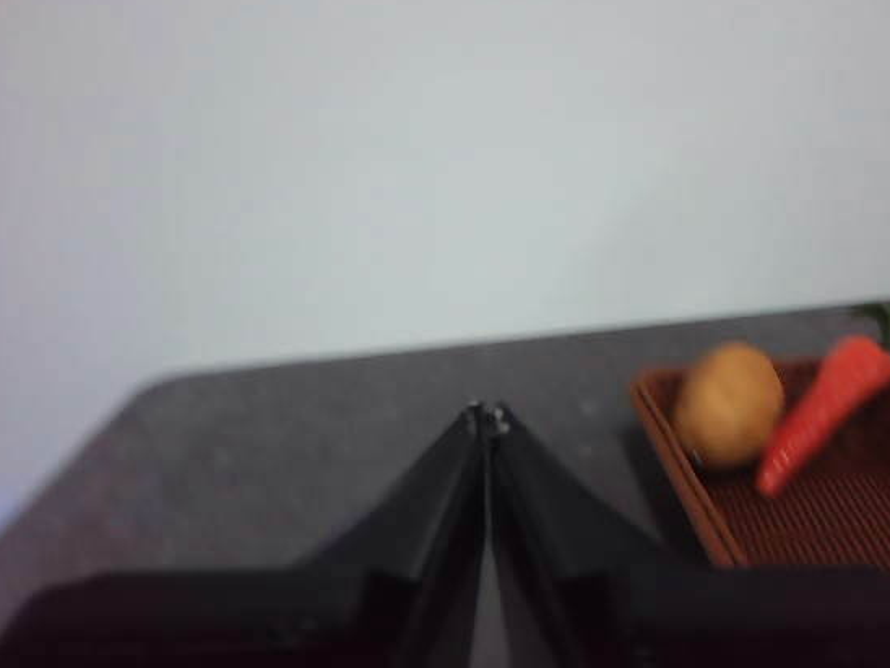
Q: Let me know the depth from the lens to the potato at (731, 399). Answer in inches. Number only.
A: 18.5
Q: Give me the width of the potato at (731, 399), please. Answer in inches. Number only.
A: 2.3
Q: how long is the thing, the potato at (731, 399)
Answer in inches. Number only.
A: 3.4
